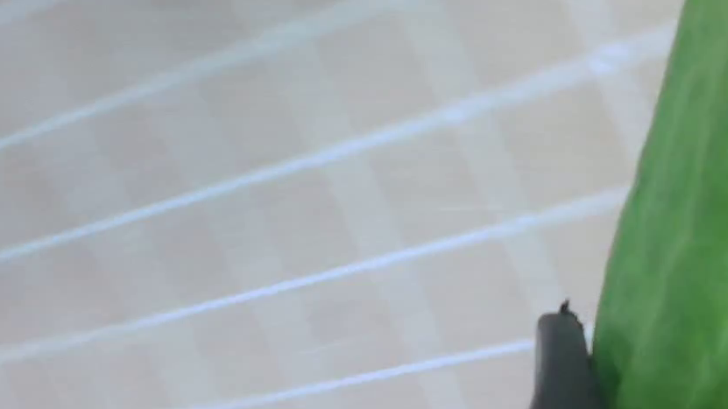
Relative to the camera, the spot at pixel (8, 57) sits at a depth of 29.0cm.
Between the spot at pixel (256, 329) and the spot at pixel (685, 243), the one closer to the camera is the spot at pixel (685, 243).
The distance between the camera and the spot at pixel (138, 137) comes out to 28.6cm.
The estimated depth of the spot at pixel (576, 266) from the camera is 25.2cm.
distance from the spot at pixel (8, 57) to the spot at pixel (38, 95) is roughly 1.6cm
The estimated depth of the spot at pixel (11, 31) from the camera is 28.6cm.
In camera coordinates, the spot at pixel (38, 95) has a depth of 29.1cm.
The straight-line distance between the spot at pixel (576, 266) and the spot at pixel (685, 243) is 18.3cm.
